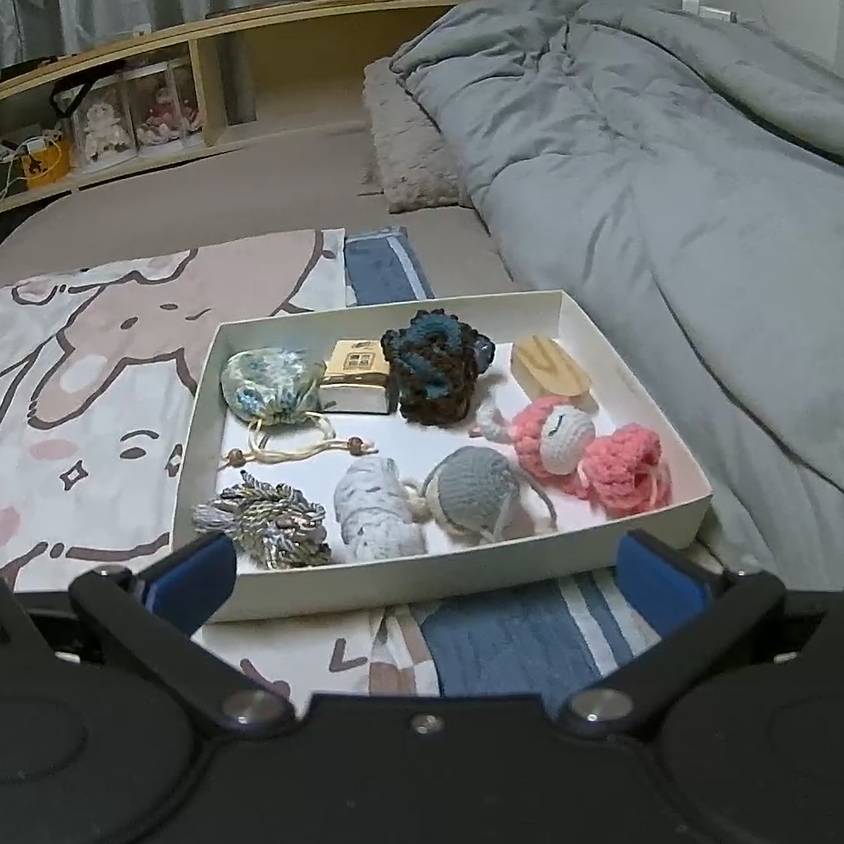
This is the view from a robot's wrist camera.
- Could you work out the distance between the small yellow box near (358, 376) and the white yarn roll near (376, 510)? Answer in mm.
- About 161 millimetres, straight-line.
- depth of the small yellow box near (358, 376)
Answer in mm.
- 468 millimetres or so.
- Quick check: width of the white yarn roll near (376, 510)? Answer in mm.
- Close to 45 millimetres.
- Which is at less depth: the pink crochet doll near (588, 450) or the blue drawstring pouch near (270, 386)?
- It's the pink crochet doll.
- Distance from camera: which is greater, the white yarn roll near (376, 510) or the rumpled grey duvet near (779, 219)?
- That's the rumpled grey duvet.
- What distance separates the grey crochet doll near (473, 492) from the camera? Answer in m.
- Approximately 0.339 metres.
